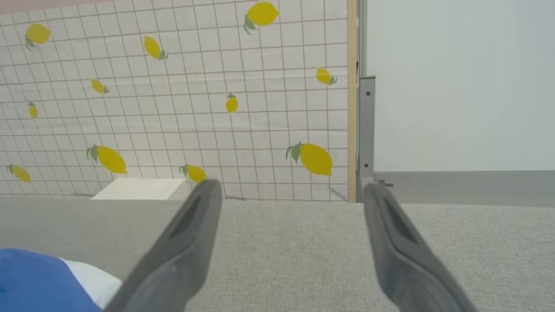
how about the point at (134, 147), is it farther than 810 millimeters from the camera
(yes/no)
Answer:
yes
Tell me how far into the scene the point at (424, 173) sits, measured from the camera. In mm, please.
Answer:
1074 millimeters
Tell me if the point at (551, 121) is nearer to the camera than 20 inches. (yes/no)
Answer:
no
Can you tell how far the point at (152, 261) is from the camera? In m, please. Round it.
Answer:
0.08 meters
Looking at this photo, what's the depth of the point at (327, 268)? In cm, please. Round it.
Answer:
31 centimeters
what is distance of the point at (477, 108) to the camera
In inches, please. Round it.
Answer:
38 inches
